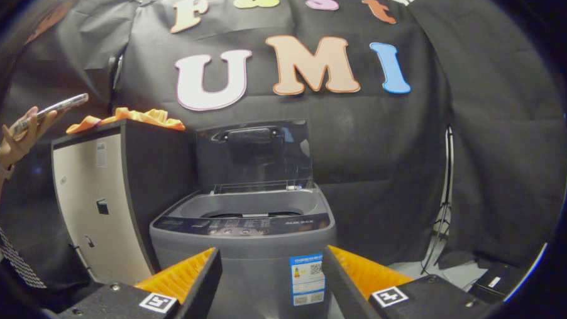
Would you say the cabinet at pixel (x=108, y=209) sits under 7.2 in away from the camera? No
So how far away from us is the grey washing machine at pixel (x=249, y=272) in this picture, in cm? About 31.1 cm from the camera.
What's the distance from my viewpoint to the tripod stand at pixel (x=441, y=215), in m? Approximately 0.956 m.
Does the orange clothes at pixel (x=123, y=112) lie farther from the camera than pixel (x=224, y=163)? No
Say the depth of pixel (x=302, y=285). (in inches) I'd say 12.6 in.
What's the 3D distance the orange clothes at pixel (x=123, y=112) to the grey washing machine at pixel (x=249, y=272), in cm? approx 45.3 cm
